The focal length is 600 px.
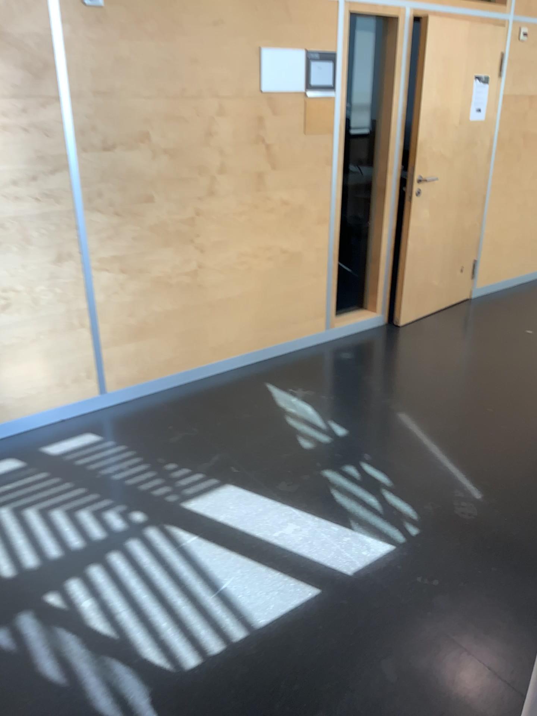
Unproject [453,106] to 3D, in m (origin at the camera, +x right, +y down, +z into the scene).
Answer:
(1.28, -1.68, 4.14)

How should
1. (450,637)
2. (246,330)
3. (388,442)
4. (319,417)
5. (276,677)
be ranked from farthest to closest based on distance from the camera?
(246,330)
(319,417)
(388,442)
(450,637)
(276,677)

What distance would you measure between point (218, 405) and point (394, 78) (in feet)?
7.70

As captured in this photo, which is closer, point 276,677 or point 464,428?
point 276,677

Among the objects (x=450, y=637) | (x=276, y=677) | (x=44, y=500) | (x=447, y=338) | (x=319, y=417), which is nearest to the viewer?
(x=276, y=677)

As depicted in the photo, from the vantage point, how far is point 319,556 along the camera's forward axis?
220 centimetres

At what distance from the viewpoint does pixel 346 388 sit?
345 cm

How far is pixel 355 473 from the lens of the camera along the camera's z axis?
8.82 ft

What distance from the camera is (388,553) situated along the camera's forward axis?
7.23ft

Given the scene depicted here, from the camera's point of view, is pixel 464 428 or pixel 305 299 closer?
pixel 464 428

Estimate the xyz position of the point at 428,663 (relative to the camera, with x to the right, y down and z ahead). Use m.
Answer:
(0.48, 0.93, 1.78)

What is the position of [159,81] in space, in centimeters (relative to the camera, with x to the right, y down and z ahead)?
(-52, -130, 290)

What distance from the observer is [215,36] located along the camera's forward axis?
3000mm

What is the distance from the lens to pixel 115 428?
10.0 ft

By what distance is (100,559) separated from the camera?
7.14 ft

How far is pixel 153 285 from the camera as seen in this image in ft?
10.7

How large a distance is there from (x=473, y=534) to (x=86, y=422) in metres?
1.94

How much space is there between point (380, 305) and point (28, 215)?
8.28 feet

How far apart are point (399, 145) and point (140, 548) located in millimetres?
3007

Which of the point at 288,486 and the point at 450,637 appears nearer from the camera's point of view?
the point at 450,637

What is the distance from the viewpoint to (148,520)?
2.38 m

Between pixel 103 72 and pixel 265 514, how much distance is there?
6.82 ft

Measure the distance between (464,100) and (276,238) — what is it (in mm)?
1752
